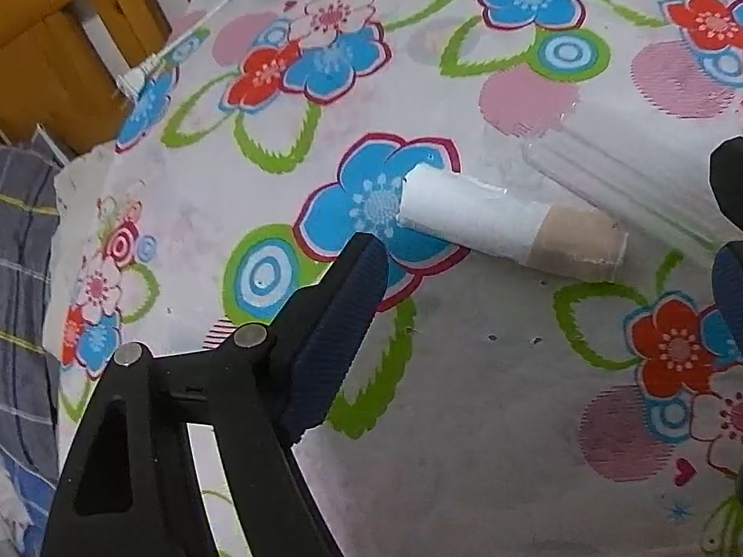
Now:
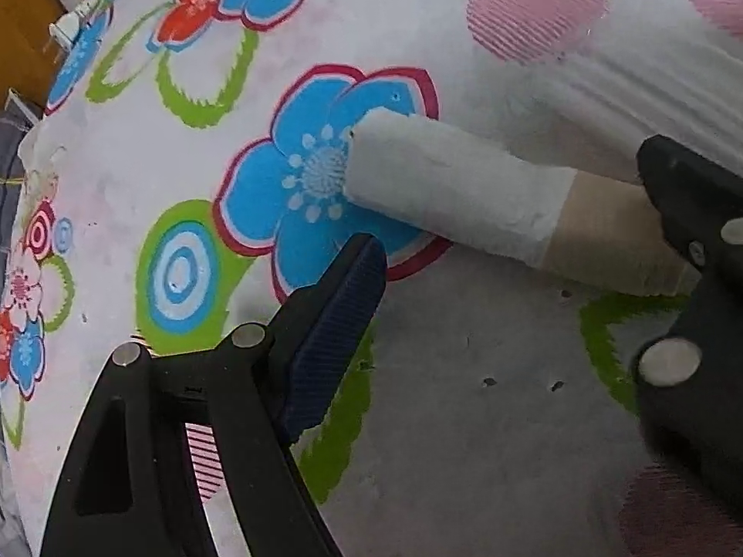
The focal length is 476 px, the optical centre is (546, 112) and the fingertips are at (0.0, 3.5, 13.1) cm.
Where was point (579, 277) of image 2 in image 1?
[554, 271]
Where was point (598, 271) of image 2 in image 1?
[568, 268]
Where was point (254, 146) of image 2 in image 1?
[324, 187]
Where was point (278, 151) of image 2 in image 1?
[344, 191]
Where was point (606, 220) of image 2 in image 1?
[574, 235]
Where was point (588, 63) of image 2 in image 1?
[563, 138]
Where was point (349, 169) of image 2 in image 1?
[402, 204]
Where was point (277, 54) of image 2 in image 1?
[337, 123]
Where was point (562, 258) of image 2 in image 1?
[542, 260]
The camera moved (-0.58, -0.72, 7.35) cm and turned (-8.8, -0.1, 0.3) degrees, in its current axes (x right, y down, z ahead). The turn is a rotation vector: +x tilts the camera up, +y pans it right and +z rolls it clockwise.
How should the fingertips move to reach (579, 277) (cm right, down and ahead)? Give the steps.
Same point in image 1: (554, 271)
Lens distortion: small
With the camera's turn undone = (554, 271) rotated by (8.8, 0.1, -0.3) degrees = (555, 193)
Parallax in y = 193 - 277 = -84 px
Pixels from centre = 193 - 112 = 81 px
Depth = (focal length · move down - pixels from centre · move ahead) / parallax = (476 · (-0.72) - 81 · 7.35) / (-84) = (-342.72 - 595.35) / (-84) = -938.07 / (-84) = 11.2 cm
Right of the camera ≈ 0.8 cm
Down from the camera ≈ 4.1 cm
Offset = (right, down, depth) - fingertips = (0.8, 4.1, 11.2) - (0.0, 3.5, 13.1) = (0.8, 0.6, -1.9) cm
Between the fingers? yes
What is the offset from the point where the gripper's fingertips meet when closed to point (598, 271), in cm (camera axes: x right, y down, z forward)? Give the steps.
Same point in image 1: (568, 268)
Lens distortion: small
With the camera's turn undone = (568, 268) rotated by (8.8, 0.1, -0.3) degrees = (569, 190)
Parallax in y = 190 - 271 = -81 px
Pixels from centre = 190 - 112 = 78 px
Depth = (focal length · move down - pixels from centre · move ahead) / parallax = (476 · (-0.72) - 78 · 7.35) / (-81) = (-342.72 - 573.3) / (-81) = -916.02 / (-81) = 11.3 cm
Right of the camera ≈ 1.3 cm
Down from the camera ≈ 4.0 cm
Offset = (right, down, depth) - fingertips = (1.3, 4.0, 11.3) - (0.0, 3.5, 13.1) = (1.3, 0.5, -1.8) cm
Between the fingers? yes
